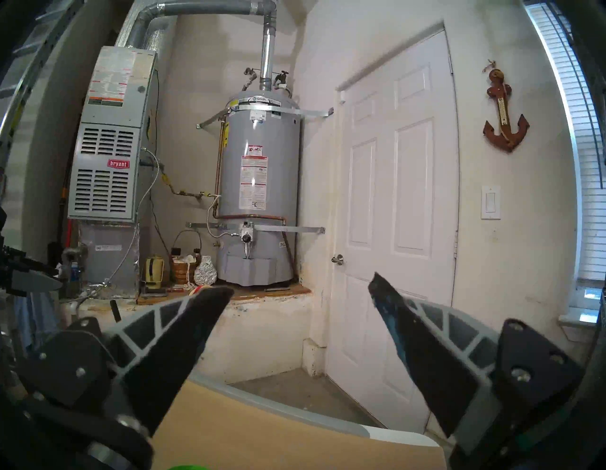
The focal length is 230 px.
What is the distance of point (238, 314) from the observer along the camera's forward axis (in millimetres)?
1443

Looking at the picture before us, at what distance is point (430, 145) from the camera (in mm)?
975

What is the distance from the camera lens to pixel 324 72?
1.722 metres

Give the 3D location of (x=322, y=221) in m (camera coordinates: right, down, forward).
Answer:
(0.163, -0.059, 1.653)

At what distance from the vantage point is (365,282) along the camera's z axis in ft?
4.285

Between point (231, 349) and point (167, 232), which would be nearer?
point (231, 349)

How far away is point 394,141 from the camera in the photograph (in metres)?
1.162

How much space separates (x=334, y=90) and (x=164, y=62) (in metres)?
1.302

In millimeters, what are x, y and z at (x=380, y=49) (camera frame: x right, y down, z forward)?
(477, -1066, 1219)

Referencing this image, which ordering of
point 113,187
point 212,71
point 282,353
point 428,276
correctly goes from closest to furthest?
point 428,276
point 113,187
point 282,353
point 212,71

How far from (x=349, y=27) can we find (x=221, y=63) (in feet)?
4.069

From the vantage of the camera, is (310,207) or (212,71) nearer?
(310,207)

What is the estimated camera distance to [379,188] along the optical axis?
4.106 ft

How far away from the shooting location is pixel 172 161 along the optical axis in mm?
1853

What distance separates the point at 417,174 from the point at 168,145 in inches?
75.04

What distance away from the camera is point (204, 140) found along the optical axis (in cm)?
197.8

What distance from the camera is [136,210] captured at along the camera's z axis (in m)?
1.180

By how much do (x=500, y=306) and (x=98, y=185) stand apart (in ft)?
6.057

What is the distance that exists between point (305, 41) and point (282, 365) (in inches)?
112.71

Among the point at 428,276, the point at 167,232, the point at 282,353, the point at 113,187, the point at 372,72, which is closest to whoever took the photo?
the point at 428,276

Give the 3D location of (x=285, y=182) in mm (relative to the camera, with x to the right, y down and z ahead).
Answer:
(-108, -360, 1754)

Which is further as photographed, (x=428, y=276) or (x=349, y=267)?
(x=349, y=267)

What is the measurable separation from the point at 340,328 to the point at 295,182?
1.148 meters
